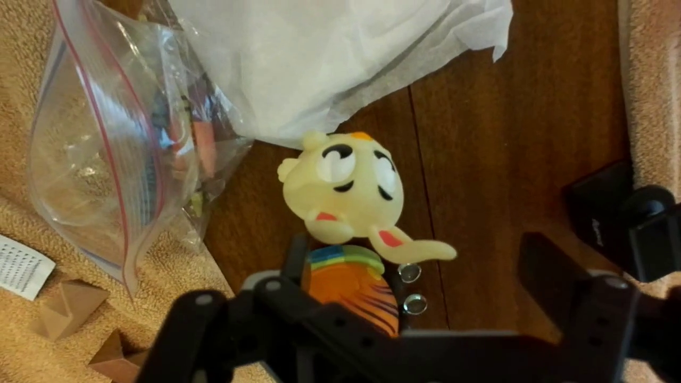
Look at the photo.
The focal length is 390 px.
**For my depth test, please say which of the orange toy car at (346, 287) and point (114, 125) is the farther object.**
The orange toy car at (346, 287) is farther.

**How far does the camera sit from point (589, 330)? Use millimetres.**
Somewhere near 88 millimetres.

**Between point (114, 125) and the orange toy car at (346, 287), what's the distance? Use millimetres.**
Around 159 millimetres, point to point.

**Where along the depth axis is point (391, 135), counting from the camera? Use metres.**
Maybe 0.264 metres.

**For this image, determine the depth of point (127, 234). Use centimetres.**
17.9 centimetres, roughly.

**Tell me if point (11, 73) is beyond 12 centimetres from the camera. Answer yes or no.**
yes

